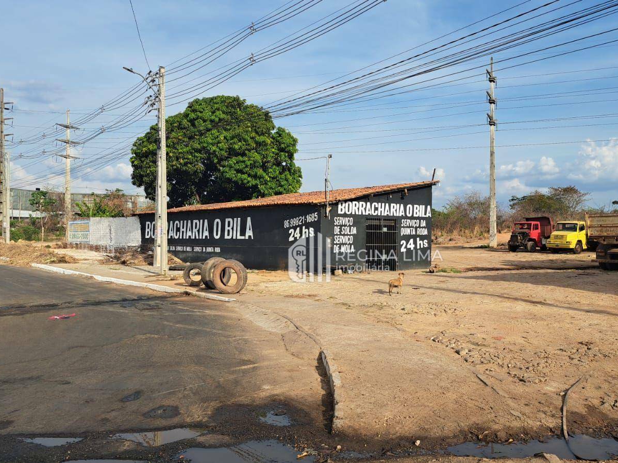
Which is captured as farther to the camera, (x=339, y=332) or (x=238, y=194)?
(x=238, y=194)

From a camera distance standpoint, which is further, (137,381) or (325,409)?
(137,381)

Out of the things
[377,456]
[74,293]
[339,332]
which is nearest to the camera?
[377,456]

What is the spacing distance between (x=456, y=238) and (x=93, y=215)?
34.5 m

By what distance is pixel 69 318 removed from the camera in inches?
477

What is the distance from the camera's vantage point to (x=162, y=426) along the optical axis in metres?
5.32

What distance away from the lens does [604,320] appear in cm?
1044

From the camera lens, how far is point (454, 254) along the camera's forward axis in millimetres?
34069

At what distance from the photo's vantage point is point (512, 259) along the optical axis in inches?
1145

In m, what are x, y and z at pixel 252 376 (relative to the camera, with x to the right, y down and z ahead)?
(-0.77, 1.98, 7.20)

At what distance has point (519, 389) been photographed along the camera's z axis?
6.11 metres

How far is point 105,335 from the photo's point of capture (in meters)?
10.1

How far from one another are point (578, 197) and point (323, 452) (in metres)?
58.0

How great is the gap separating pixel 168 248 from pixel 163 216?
40.7 ft

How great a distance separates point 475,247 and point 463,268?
1923 centimetres

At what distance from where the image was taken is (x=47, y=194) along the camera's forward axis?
71580 mm

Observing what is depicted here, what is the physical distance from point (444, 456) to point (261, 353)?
459 centimetres

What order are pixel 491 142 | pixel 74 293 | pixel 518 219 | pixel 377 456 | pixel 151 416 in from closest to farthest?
pixel 377 456
pixel 151 416
pixel 74 293
pixel 491 142
pixel 518 219

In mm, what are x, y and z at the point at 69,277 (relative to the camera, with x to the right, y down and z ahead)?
(-10252, 1991, 23103)

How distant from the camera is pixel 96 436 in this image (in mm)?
5058

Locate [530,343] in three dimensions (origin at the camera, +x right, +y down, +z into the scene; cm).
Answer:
(369, 187, 850)

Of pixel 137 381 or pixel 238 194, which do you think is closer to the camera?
pixel 137 381

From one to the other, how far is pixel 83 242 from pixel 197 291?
30.0 meters
